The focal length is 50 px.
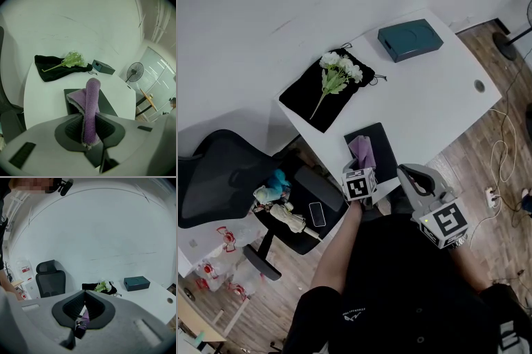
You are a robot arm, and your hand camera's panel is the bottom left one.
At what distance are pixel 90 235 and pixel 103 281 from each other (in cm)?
49.7

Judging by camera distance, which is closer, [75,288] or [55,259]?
[55,259]

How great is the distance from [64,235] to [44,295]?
87.6 centimetres

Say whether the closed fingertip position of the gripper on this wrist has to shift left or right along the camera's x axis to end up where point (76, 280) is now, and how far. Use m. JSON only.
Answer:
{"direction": "left", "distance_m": 0.132}

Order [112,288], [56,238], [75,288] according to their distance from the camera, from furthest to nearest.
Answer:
1. [75,288]
2. [56,238]
3. [112,288]

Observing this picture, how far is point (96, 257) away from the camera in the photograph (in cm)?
55.7

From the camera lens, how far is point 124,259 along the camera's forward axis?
1.700 feet

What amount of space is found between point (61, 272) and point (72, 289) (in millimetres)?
300

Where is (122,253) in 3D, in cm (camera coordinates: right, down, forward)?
(37.7, -13.9, 50.6)

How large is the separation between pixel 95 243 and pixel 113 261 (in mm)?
280

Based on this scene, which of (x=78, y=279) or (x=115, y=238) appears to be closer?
(x=115, y=238)

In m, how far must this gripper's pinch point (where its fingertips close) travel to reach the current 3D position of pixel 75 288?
0.66

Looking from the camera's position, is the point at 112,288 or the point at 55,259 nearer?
the point at 112,288

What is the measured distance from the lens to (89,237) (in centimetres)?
51.5

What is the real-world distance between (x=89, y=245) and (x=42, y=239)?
2.464ft

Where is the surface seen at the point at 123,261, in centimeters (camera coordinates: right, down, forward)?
(39.8, -5.1, 52.5)

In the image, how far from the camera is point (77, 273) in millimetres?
628

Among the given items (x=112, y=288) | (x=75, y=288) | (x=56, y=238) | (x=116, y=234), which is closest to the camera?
(x=112, y=288)

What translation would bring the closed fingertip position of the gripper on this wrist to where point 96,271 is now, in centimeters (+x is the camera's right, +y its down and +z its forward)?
(10.9, 1.5, 48.5)

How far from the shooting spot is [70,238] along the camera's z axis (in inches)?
21.22

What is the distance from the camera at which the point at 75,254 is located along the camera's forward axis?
1.895 feet

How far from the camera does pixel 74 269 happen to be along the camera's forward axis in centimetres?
62.2

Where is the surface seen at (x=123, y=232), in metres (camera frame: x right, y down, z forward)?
(0.396, -0.365, 0.449)

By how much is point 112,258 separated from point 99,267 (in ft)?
0.58

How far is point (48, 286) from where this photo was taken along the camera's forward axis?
585mm

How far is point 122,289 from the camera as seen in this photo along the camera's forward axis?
17.24 inches

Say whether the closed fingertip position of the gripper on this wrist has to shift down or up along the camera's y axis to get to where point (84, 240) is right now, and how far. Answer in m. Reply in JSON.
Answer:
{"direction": "up", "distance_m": 0.333}
